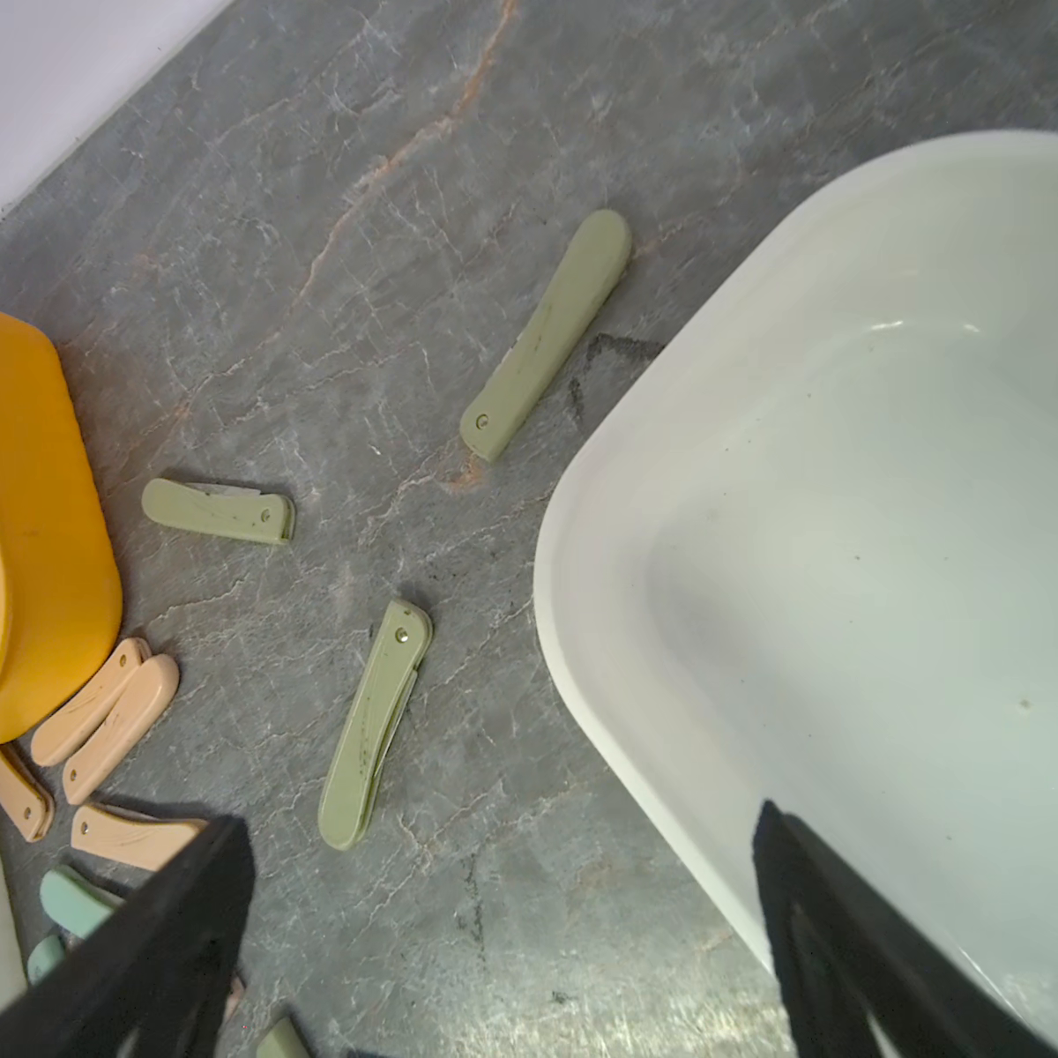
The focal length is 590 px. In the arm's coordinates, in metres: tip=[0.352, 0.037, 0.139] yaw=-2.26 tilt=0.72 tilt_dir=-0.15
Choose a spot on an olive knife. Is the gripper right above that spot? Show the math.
Olive knife: at (376, 724)
Where the gripper would land: (642, 725)
Offset right in the image ≈ -0.104 m
Offset up in the image ≈ -0.006 m
Image right, in the arm's axes = (cos(yaw), sin(yaw)) = (cos(-2.26), sin(-2.26)) = (-0.636, -0.772)
Image up, in the arm's axes = (-sin(yaw), cos(yaw)) = (0.772, -0.636)
Move = offset right · image right + offset up · image up = -0.104 · (-0.636, -0.772) + (-0.006) · (0.772, -0.636) = (0.062, 0.084) m
New position = tip + move = (0.352, 0.037) + (0.062, 0.084) = (0.414, 0.121) m
Length of the move = √(0.062² + 0.084²) = 0.104 m
Lined up (within 0.02 m)? 0.104 ≥ 0.02, so no
